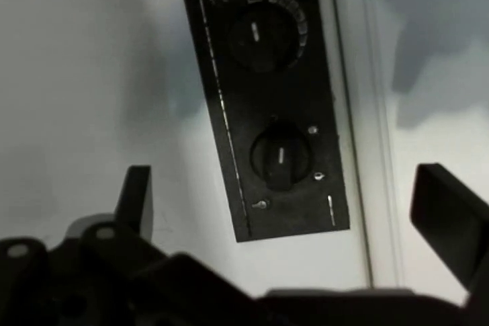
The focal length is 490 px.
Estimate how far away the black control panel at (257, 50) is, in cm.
18.9
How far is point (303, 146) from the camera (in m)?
0.20
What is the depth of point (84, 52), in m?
0.17
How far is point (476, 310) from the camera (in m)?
0.08
